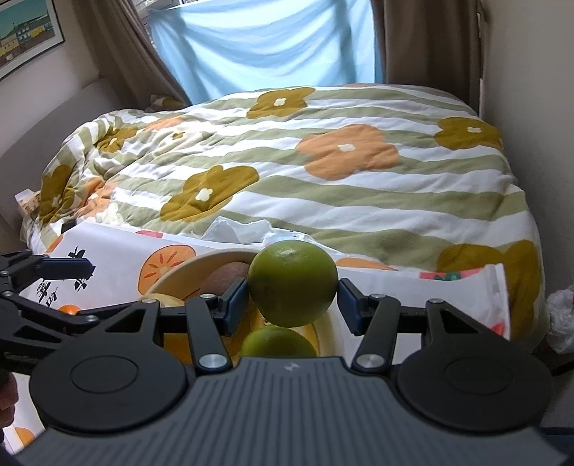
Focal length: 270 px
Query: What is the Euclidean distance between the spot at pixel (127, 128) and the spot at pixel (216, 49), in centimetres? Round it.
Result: roughly 68 cm
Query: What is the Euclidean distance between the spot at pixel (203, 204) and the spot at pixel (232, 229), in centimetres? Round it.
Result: roughly 25 cm
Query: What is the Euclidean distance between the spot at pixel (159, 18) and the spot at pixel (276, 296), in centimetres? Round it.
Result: roughly 184 cm
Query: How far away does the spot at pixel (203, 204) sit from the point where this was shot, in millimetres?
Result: 696 mm, roughly.
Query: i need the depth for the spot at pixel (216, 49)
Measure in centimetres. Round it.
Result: That's 130 cm.
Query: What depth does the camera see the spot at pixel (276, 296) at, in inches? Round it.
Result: 5 in from the camera.
